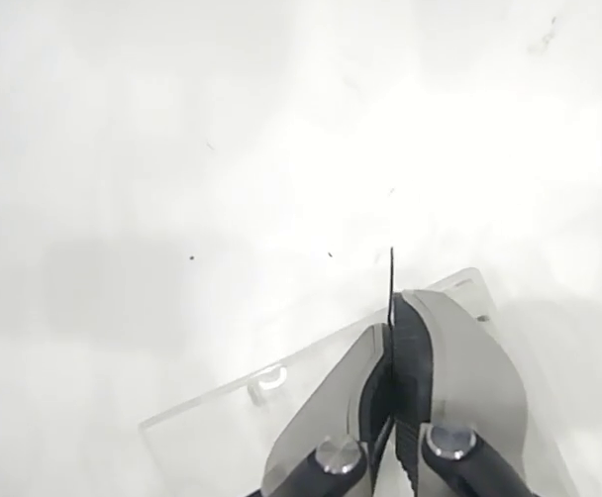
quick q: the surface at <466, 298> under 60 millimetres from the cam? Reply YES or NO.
NO
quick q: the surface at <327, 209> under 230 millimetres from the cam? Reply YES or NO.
YES
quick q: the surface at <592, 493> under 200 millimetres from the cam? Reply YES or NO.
YES
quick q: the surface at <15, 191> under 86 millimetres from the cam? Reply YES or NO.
NO
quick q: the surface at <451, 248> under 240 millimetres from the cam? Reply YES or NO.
YES
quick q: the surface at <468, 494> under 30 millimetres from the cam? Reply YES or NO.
NO
